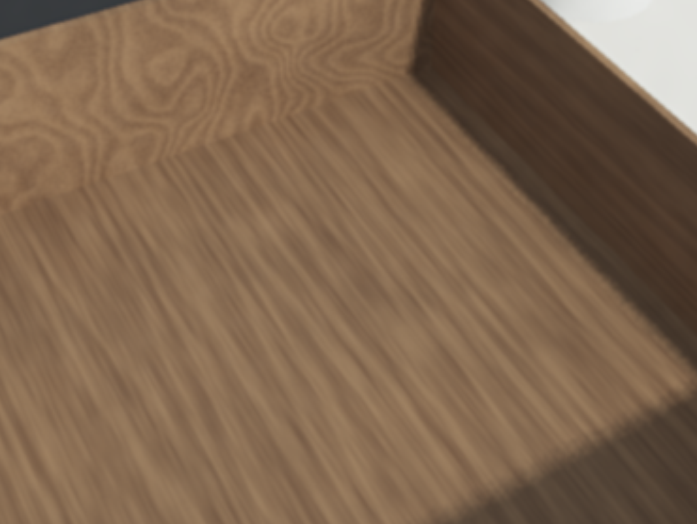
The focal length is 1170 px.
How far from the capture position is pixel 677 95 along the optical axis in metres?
0.56

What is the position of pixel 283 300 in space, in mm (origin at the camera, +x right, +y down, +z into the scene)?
(-26, 15, 468)

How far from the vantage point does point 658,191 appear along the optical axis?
44.1cm

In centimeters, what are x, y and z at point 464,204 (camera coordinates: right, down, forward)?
(5.0, -2.5, 50.5)

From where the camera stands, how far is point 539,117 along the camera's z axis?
1.638 ft

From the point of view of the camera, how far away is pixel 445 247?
48.7 cm

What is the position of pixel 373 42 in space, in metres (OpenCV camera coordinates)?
(0.012, -0.102, 0.543)

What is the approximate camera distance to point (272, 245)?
0.49 meters

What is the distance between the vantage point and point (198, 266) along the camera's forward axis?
0.48 metres

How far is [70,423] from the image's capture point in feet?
1.41

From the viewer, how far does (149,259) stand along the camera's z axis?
0.48 m

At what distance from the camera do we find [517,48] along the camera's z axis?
0.49 metres
